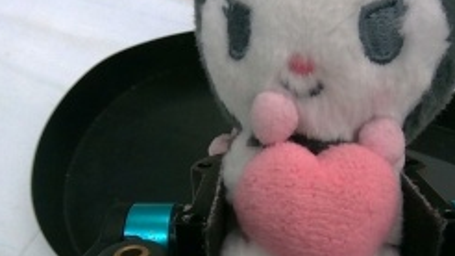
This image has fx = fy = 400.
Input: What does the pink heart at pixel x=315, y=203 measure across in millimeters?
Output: 29 millimetres
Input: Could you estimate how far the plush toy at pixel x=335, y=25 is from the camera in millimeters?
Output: 70 millimetres
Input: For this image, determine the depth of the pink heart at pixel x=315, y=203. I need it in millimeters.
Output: 73 millimetres
